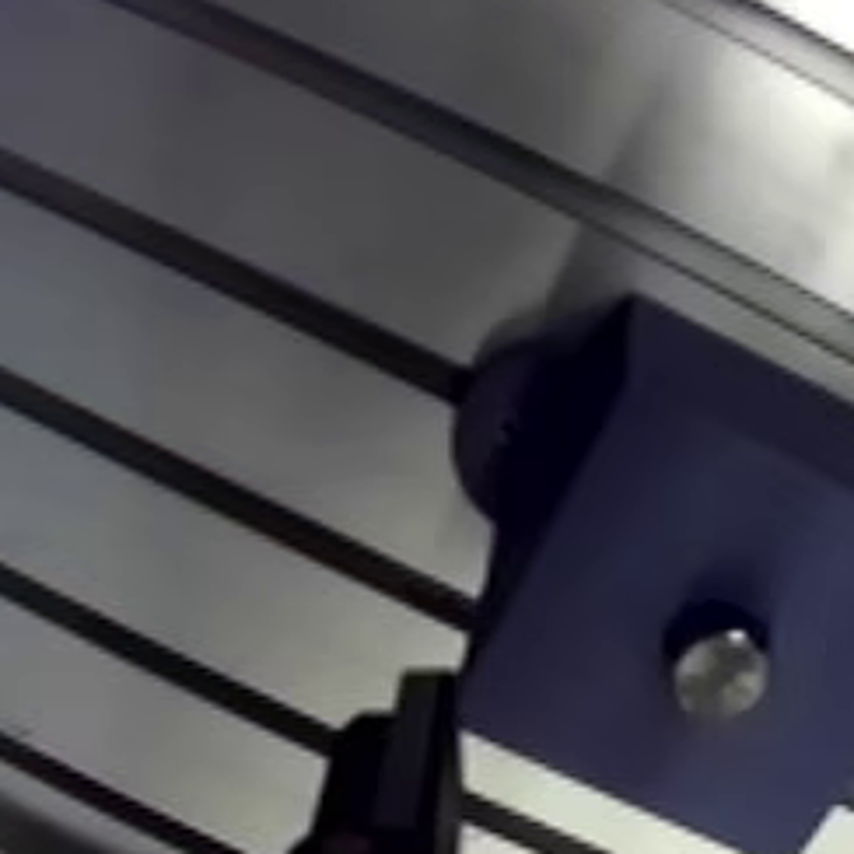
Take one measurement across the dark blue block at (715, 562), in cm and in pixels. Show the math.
True span ≈ 9.1 cm
Opposite edges: (602, 789), (805, 383)
Span in the image = sqrt((805 - 602)^2 + (789 - 383)^2) = 454 px
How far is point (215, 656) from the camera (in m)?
0.329
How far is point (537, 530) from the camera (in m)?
0.243
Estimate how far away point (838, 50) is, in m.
0.267
